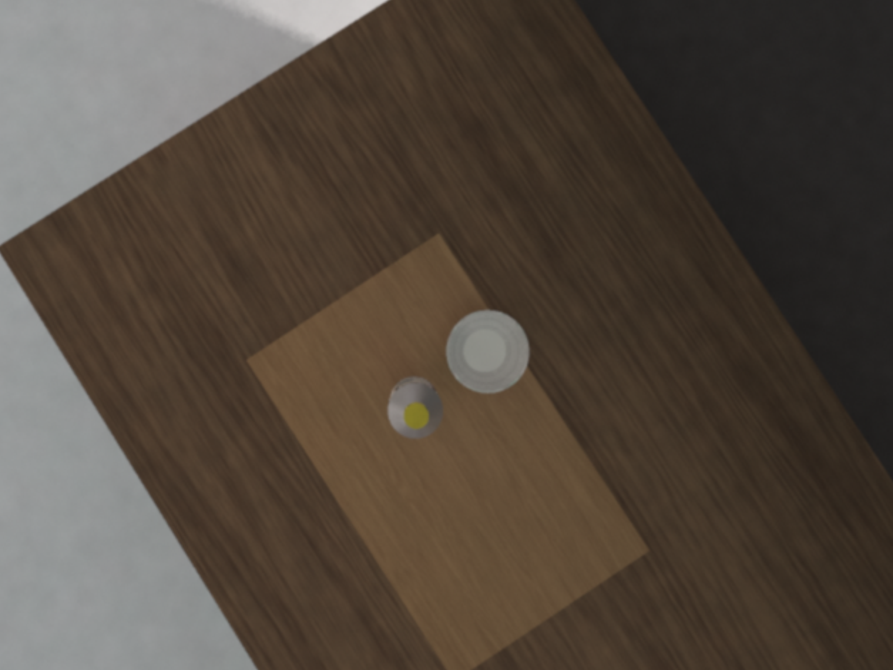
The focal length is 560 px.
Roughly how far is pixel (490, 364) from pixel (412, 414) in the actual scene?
19 cm
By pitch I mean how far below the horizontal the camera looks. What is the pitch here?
86°
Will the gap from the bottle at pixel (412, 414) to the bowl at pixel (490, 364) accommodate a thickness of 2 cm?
Yes
